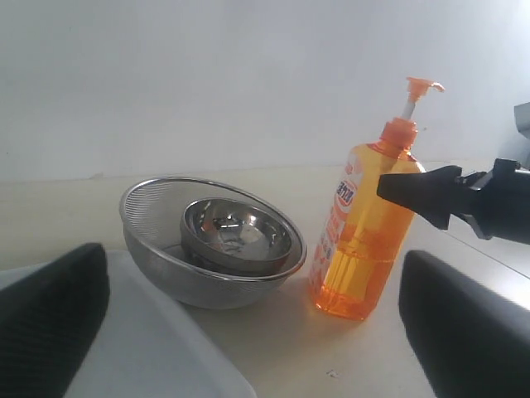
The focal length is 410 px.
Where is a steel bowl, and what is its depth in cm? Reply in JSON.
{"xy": [153, 205], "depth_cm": 45.0}
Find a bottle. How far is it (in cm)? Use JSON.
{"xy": [365, 230], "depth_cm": 44.7}
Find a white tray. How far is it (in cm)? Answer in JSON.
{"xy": [150, 352], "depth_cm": 36.7}
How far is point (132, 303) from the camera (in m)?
0.419
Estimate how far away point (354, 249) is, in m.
0.457
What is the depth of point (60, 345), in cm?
9.4
